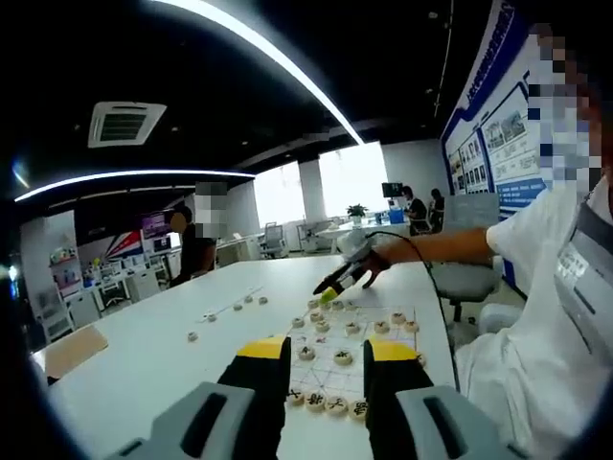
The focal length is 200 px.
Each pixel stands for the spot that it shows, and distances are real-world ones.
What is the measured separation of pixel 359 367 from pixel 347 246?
287 millimetres

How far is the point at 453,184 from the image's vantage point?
3.428 m

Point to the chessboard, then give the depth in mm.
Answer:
[368, 333], 338 mm

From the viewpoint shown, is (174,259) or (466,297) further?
(174,259)

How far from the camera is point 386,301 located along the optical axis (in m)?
0.453

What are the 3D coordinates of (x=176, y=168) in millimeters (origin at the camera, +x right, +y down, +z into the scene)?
(-3100, -1716, 3307)

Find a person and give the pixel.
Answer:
[198, 244]

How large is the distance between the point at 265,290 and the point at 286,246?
434.9cm

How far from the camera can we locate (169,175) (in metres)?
3.898

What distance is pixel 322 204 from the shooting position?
5066mm

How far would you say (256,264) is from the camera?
116.4 centimetres

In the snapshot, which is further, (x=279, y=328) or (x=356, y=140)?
(x=356, y=140)

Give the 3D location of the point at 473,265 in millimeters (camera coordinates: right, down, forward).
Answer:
(1005, 119, 1053)

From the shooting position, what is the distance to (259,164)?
17.243 feet

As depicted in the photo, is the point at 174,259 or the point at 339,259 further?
the point at 174,259

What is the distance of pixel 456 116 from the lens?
7.305 ft

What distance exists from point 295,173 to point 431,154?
355.3 cm

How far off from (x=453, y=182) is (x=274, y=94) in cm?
374.6

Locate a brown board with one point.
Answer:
(72, 351)

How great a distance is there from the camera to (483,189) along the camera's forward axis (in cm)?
203.5
